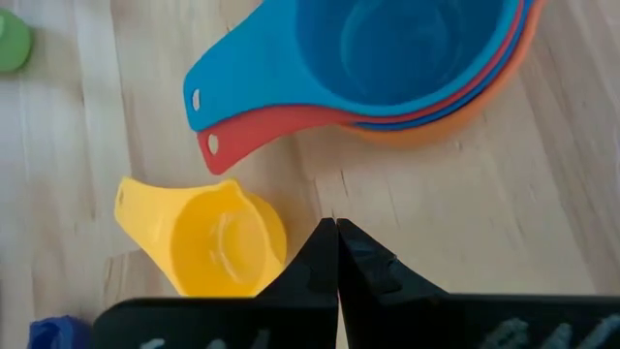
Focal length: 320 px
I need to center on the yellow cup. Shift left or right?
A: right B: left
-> B
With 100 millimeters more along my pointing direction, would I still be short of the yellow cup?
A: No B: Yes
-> A
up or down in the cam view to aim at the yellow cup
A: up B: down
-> B
